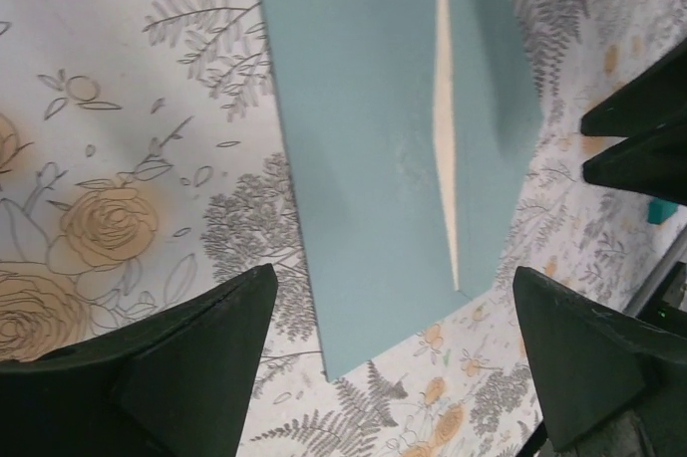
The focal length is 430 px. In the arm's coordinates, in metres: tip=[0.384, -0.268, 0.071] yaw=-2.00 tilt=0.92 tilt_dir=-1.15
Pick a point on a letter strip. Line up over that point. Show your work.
Letter strip: pixel (445, 148)
Where the gripper would land: (306, 241)
Gap right in the picture ≈ 0.085 m
Gap up in the picture ≈ 0.038 m
Picture right, in the arm's axes = (cos(yaw), sin(yaw)) = (cos(-2.00), sin(-2.00)) = (-0.416, -0.909)
Picture up, in the arm's axes = (-sin(yaw), cos(yaw)) = (0.909, -0.416)
Move = gap right · picture right + gap up · picture up = 0.085 · (-0.416, -0.909) + 0.038 · (0.909, -0.416) = (-0.001, -0.093) m
New position = tip + move = (0.384, -0.268) + (-0.001, -0.093) = (0.383, -0.361) m
Length of the move = √((-0.001)² + (-0.093)²) = 0.093 m
Lined up before moving (within 0.02 m)? 0.093 ≥ 0.02, so no
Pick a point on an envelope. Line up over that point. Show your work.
Envelope: pixel (371, 158)
Where the gripper would land: (306, 241)
Gap right in the picture ≈ 0.035 m
Gap up in the picture ≈ 0.035 m
Picture right, in the arm's axes = (cos(yaw), sin(yaw)) = (cos(-2.00), sin(-2.00)) = (-0.416, -0.909)
Picture up, in the arm's axes = (-sin(yaw), cos(yaw)) = (0.909, -0.416)
Move = gap right · picture right + gap up · picture up = 0.035 · (-0.416, -0.909) + 0.035 · (0.909, -0.416) = (0.017, -0.046) m
New position = tip + move = (0.384, -0.268) + (0.017, -0.046) = (0.401, -0.314) m
Length of the move = √(0.017² + (-0.046)²) = 0.049 m
Lined up before moving (within 0.02 m)? 0.049 ≥ 0.02, so no
